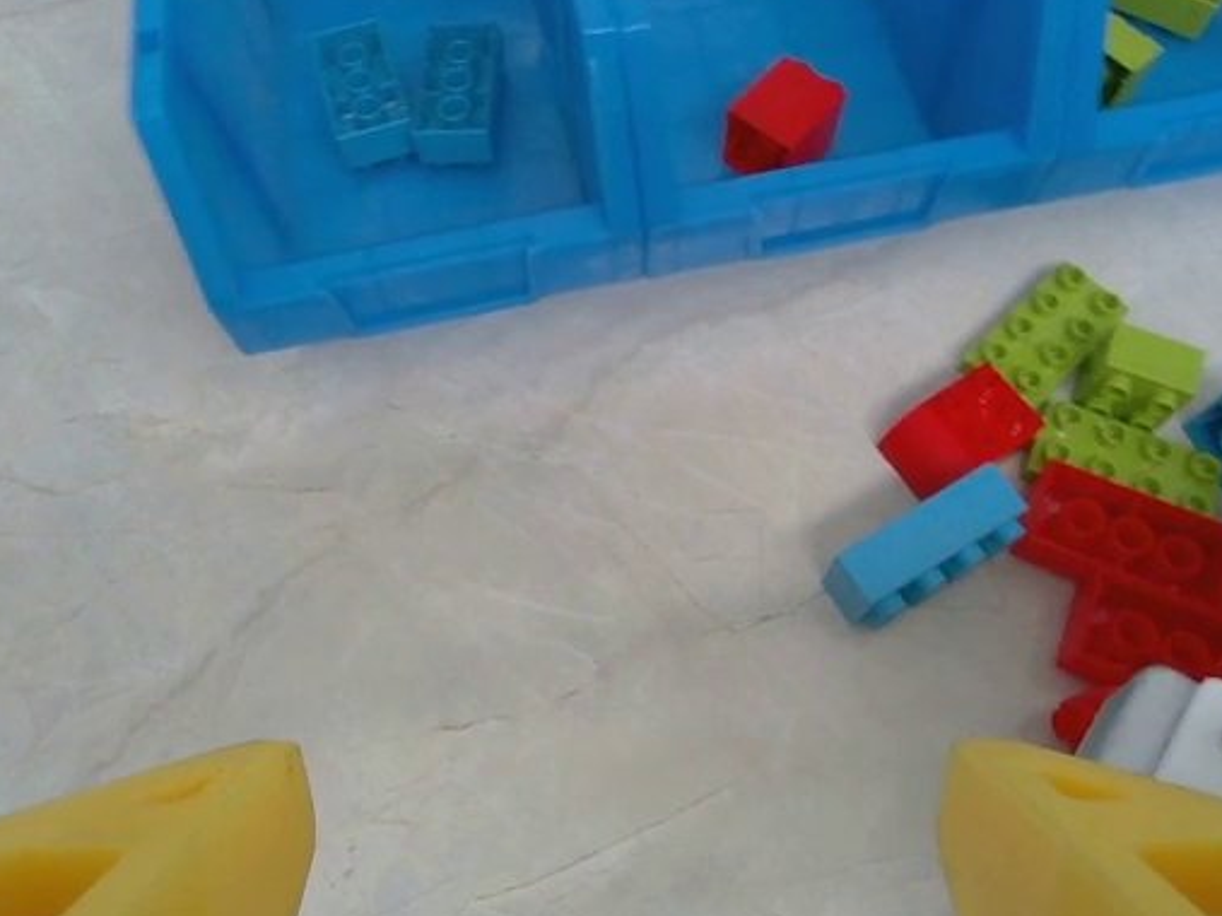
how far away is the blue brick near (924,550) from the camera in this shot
30.2 cm
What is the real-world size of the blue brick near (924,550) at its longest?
6.9 cm
